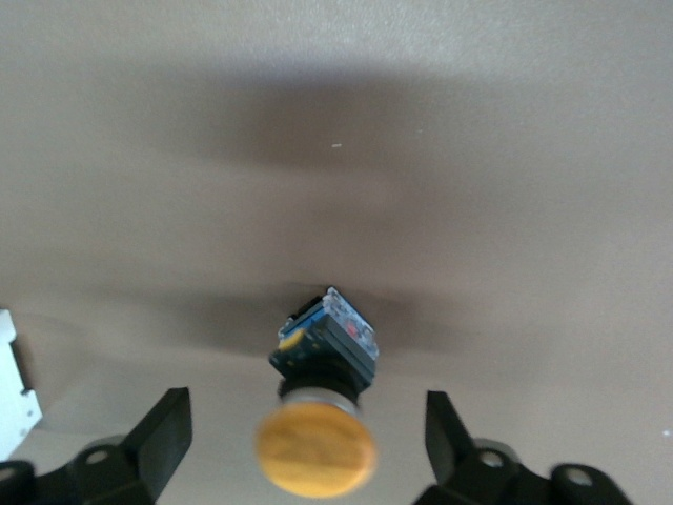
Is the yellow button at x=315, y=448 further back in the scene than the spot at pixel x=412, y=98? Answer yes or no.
No

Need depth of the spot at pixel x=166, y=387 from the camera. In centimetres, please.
21.4 cm

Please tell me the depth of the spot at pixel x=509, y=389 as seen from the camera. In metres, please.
0.209 m

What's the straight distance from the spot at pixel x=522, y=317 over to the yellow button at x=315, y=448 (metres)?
0.118 m

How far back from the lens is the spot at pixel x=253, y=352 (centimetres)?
20.3 cm

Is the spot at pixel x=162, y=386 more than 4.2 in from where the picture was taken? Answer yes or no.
Yes

